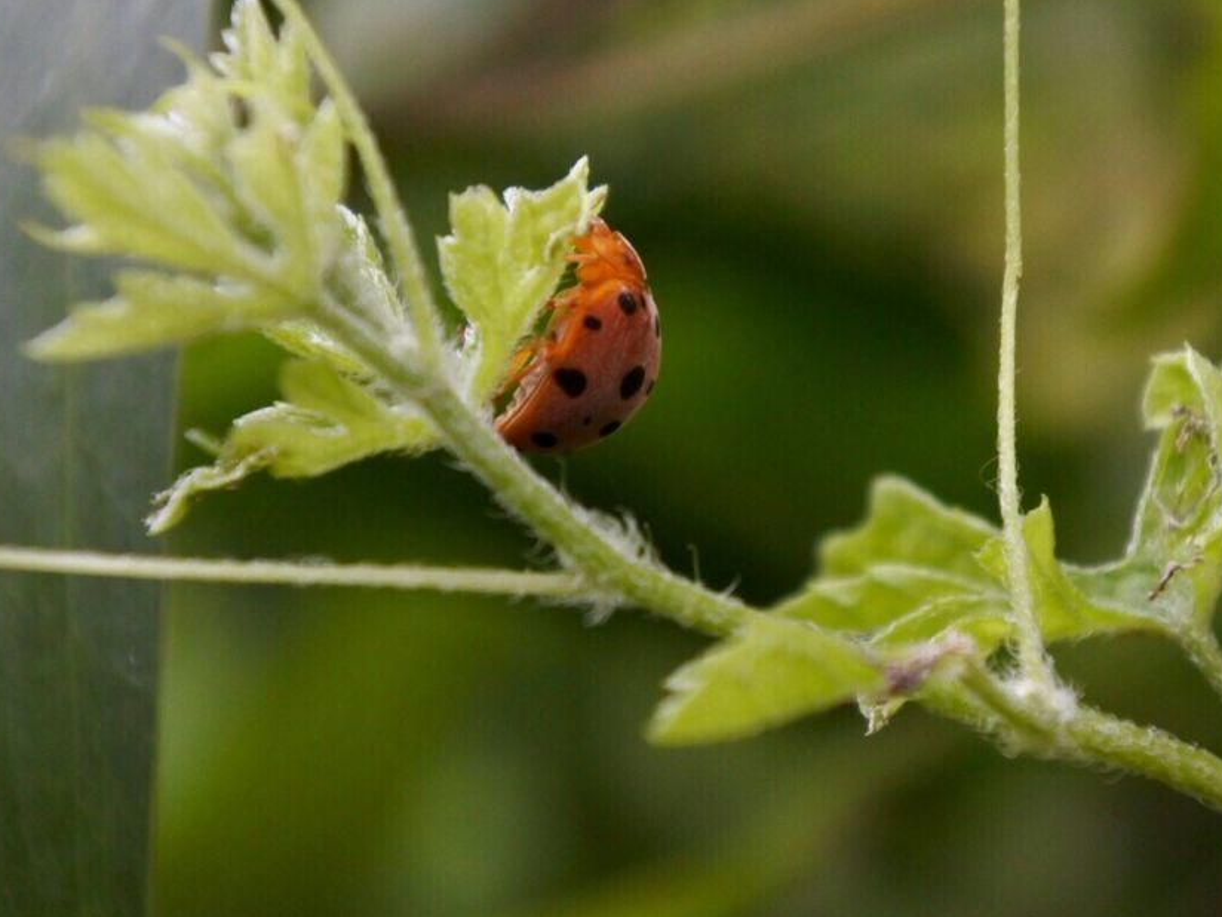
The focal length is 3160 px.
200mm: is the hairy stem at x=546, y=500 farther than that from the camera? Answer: No.
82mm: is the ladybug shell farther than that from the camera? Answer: Yes.
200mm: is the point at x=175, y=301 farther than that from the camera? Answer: No.
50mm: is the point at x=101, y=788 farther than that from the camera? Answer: Yes.
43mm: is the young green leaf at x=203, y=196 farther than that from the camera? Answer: Yes.
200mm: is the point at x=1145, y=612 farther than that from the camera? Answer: No.
